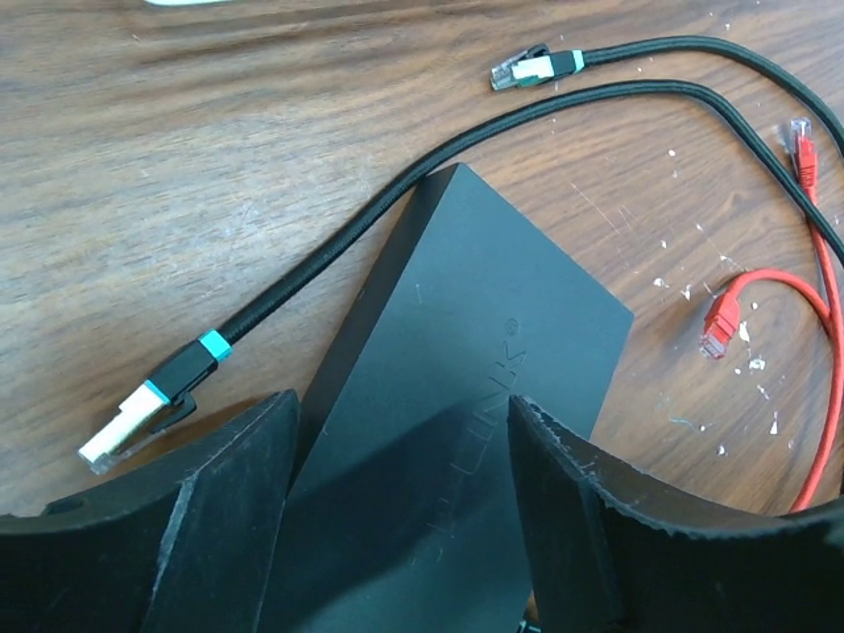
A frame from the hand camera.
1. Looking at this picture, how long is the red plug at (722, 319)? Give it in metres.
approx. 0.033 metres
